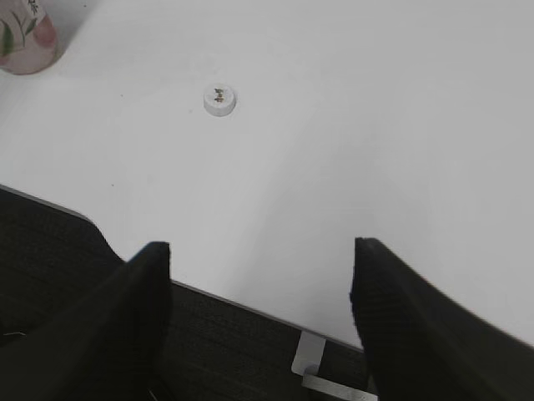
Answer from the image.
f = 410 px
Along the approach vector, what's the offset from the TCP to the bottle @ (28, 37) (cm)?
26.4 cm
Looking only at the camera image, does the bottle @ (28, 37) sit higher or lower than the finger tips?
Higher
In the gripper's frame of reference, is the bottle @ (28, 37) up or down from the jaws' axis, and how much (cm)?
Up 4.4 cm
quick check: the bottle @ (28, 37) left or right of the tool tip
Left
